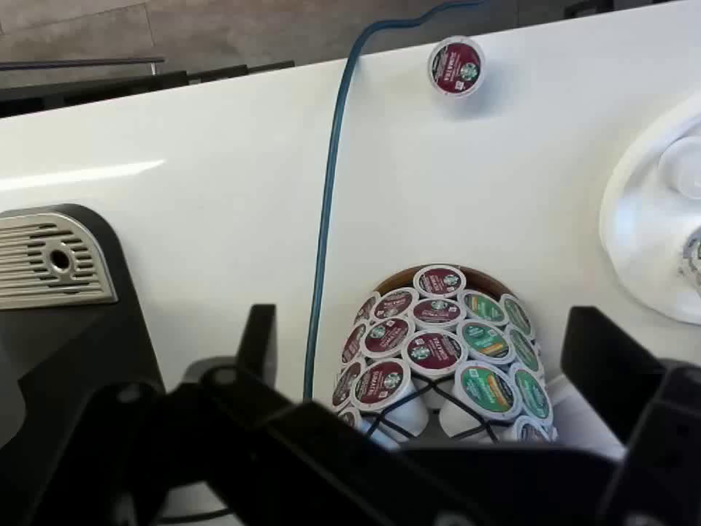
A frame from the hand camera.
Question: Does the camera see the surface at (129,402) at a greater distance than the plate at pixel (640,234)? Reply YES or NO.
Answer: NO

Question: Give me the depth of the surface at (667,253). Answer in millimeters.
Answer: 529 mm, roughly.

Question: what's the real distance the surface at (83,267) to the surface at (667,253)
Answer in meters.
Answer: Approximately 0.65 m.

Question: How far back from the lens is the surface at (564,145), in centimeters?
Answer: I'd say 51 cm.

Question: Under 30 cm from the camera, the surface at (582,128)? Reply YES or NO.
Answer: NO

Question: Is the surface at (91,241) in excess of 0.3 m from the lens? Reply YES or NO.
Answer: YES

